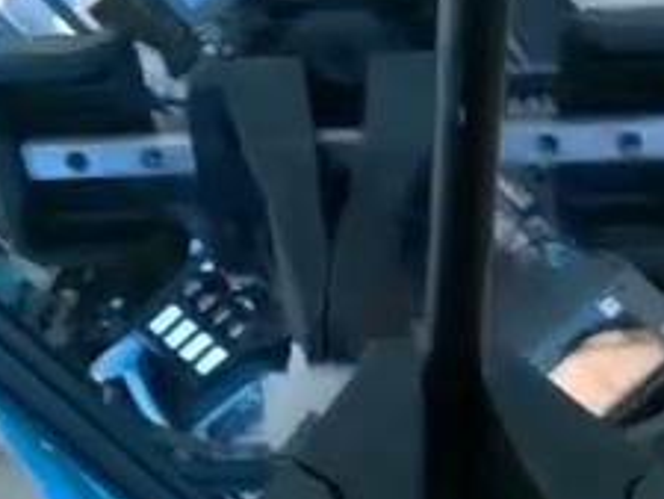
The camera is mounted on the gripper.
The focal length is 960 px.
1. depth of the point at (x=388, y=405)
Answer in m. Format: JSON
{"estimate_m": 0.086}
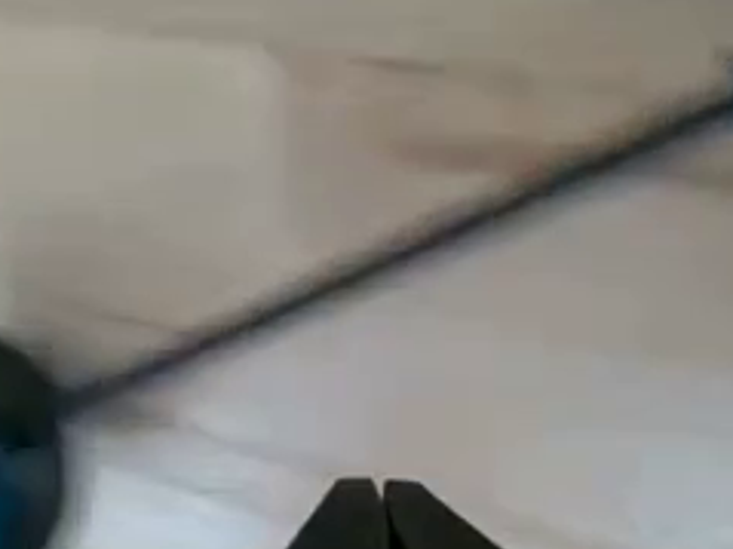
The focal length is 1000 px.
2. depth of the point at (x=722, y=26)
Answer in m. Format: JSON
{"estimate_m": 0.147}
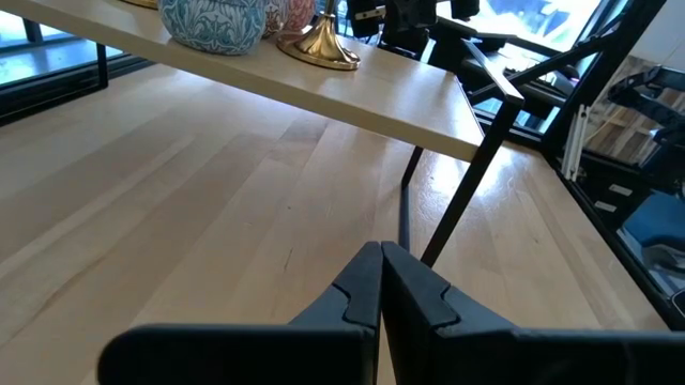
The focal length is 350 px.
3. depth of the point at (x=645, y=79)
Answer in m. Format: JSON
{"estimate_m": 0.827}
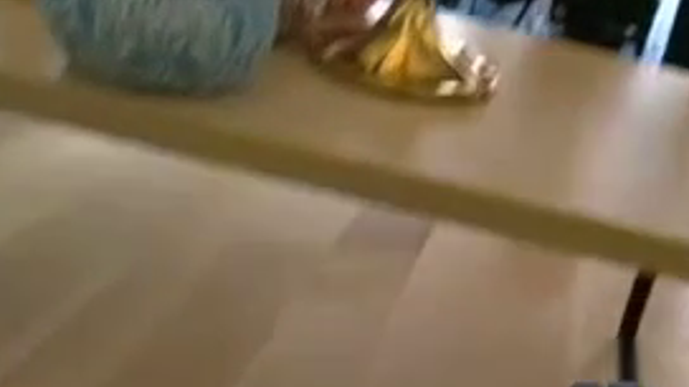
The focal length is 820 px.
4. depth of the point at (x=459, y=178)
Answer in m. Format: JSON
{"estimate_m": 0.219}
